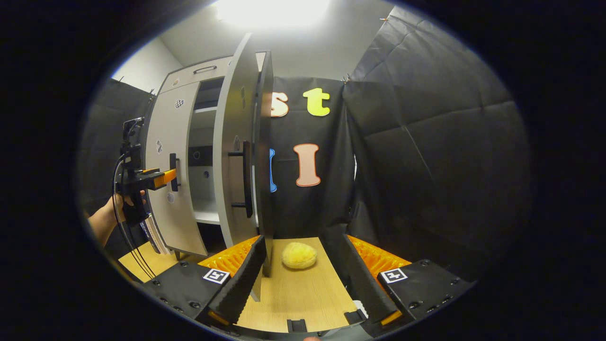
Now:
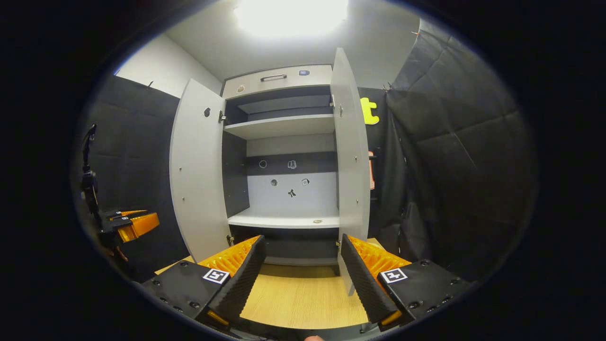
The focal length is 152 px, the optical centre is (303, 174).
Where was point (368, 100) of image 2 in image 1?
[321, 90]
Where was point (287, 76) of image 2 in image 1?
[216, 66]
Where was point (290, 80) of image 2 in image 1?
[218, 71]
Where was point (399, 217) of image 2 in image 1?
[346, 216]
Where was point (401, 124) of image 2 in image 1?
[352, 117]
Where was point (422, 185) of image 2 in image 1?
[370, 184]
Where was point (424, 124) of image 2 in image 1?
[375, 116]
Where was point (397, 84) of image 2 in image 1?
[355, 75]
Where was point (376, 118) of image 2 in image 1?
[326, 110]
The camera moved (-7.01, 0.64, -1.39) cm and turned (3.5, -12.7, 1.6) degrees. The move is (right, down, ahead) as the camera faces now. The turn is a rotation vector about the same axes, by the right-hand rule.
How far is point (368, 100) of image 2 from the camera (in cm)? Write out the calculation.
Same point in image 1: (321, 90)
Lens distortion: too large to triangulate
Depth ~ 37.9 cm
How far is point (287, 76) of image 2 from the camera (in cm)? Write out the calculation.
Same point in image 1: (216, 66)
Lens distortion: too large to triangulate
Depth ~ 18.9 cm
